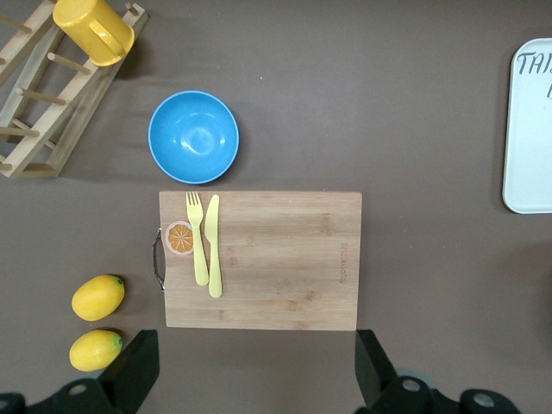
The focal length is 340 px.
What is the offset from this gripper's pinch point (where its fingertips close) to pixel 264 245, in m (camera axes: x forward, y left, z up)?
(0.382, 0.013, 0.006)

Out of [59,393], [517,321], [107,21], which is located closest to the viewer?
[59,393]

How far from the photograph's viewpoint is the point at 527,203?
534mm

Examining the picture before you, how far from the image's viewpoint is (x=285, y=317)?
564 millimetres

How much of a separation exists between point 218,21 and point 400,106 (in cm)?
31.0

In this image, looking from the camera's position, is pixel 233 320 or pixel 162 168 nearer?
pixel 162 168

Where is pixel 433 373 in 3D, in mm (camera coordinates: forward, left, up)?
(585, -273, -288)

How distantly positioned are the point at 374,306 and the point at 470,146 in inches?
11.96

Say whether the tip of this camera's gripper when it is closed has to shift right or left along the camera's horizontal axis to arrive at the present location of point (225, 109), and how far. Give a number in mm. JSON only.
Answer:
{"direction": "left", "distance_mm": 66}

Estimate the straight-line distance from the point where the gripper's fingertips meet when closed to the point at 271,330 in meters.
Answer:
0.442

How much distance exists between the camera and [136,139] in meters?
0.540

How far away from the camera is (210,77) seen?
523mm

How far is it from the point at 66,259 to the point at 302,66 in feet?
1.675

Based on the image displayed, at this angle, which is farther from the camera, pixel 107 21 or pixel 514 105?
pixel 514 105

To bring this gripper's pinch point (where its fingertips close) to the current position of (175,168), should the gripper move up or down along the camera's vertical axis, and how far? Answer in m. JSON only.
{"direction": "up", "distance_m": 0.126}

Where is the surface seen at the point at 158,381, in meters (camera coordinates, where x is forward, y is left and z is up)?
(0.604, 0.219, -0.311)

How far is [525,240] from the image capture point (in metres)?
0.545

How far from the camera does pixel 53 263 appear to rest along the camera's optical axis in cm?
57.7

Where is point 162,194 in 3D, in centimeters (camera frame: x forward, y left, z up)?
(54.1, 18.8, 2.6)

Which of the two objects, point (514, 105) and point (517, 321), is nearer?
point (514, 105)

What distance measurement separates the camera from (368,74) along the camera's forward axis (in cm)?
51.5

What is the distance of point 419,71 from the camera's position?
512mm

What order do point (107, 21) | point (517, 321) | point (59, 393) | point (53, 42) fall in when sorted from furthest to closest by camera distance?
point (517, 321) > point (53, 42) > point (107, 21) > point (59, 393)

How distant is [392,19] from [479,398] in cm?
54.5

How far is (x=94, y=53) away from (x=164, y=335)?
458 millimetres

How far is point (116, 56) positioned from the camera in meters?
0.449

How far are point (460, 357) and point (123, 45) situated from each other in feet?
2.375
